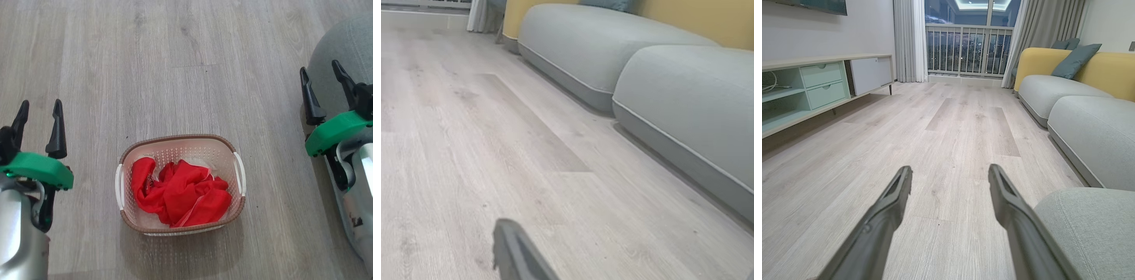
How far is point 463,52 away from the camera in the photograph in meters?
3.006

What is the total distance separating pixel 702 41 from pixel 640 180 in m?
0.871

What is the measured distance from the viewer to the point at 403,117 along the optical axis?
5.451 feet

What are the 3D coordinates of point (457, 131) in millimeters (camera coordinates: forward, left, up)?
(1648, 425, 40)

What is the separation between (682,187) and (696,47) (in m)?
0.619

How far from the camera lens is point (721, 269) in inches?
45.84

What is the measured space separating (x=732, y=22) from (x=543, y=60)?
3.054 ft

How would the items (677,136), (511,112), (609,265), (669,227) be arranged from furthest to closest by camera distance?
(511,112), (677,136), (669,227), (609,265)

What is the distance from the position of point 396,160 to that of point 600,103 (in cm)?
109.0

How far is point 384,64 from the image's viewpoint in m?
2.384

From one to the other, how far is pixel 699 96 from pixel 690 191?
30.8 centimetres

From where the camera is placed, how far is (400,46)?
2888 millimetres

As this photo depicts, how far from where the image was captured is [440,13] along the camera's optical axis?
391.1cm

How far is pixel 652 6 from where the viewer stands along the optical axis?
2.816m

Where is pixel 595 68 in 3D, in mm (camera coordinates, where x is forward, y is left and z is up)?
(2115, -108, 324)

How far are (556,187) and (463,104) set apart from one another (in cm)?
79.6

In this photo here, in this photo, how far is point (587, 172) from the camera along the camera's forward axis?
5.025 feet

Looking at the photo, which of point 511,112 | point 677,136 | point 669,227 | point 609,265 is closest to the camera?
point 609,265

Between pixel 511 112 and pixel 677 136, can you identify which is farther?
pixel 511 112

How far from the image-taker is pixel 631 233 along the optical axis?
1.218 m

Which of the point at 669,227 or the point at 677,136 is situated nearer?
the point at 669,227

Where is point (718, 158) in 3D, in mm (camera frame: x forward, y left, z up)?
(1469, -431, -62)
